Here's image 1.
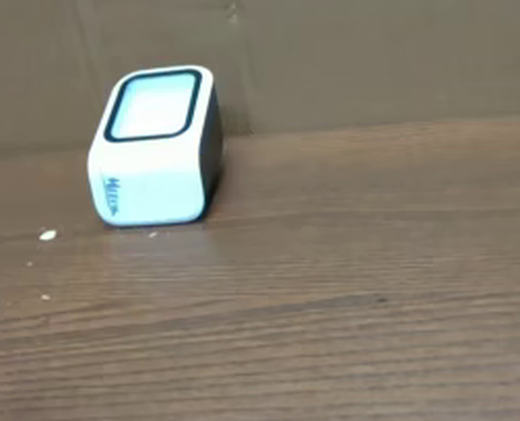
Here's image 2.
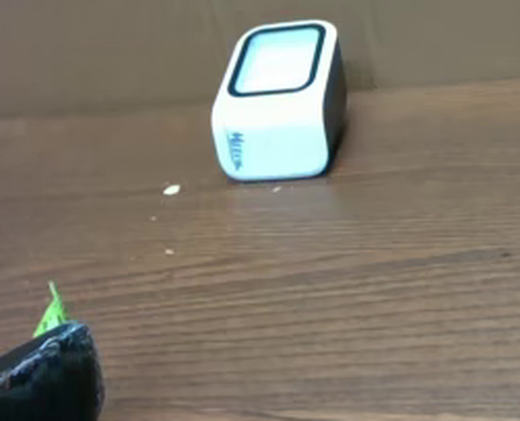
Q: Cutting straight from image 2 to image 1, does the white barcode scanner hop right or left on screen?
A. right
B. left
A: B. left
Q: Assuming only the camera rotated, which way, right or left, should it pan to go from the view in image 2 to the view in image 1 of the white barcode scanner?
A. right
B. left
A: A. right
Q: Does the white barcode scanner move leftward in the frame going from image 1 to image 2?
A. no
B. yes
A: A. no
